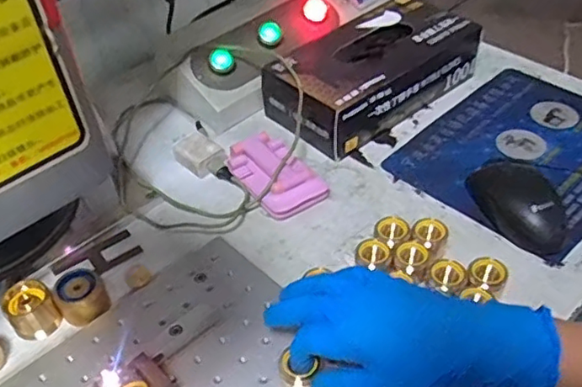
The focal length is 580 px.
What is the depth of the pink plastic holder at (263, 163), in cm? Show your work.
Endpoints: (245, 139), (306, 209)
Actual span ≈ 9.7 cm
Span in the image = √((306 - 245)² + (209 - 139)²) = 93 px
Distance from the camera = focal length × actual span / span in the image = 580 × 9.7 / 93 = 60.5 cm
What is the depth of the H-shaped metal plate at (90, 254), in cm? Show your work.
Endpoints: (52, 272), (131, 236)
Actual span ≈ 8.3 cm
Span in the image = √((131 - 52)² + (272 - 236)²) = 87 px
Distance from the camera = focal length × actual span / span in the image = 580 × 8.3 / 87 = 55.3 cm
